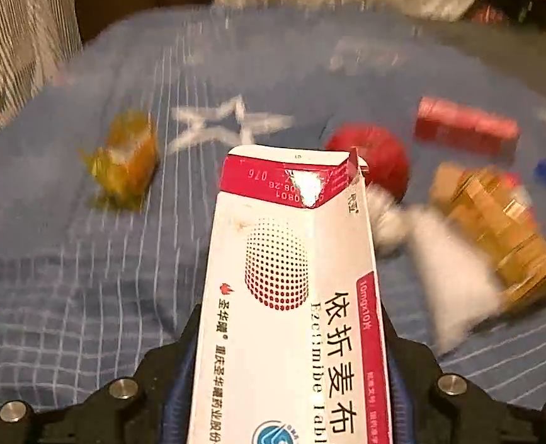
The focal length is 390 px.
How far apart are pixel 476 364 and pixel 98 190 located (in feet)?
1.09

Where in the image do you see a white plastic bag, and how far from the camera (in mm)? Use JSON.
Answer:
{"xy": [449, 271], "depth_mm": 233}

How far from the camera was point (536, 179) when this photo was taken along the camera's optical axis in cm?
38.1

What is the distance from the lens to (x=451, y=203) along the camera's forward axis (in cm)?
27.0

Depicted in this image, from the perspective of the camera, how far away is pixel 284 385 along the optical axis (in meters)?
0.10

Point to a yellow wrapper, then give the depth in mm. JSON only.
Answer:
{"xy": [125, 157], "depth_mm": 307}

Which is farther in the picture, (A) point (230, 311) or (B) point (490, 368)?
(B) point (490, 368)

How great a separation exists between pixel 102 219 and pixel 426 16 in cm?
138.0

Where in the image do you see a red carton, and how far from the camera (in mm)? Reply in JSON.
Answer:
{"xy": [465, 126], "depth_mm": 407}

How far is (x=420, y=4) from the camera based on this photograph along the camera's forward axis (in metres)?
1.35

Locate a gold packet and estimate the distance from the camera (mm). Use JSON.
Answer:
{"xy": [506, 239], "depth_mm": 217}

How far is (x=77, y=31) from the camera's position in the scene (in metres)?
1.87

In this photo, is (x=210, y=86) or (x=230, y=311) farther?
(x=210, y=86)

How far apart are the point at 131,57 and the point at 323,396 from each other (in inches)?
29.02

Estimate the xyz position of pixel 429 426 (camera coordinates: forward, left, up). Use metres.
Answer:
(0.068, -0.032, -0.043)

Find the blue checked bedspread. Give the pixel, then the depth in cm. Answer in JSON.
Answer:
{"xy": [34, 284], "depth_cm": 23.6}

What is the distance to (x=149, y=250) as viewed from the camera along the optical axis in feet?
0.89

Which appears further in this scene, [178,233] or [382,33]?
[382,33]

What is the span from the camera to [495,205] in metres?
0.23

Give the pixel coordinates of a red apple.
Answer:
[371, 164]

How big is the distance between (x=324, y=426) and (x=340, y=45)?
31.56 inches

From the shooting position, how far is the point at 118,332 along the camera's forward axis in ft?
0.69

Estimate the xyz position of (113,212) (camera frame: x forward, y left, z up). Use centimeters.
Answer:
(30.7, 13.5, 0.8)
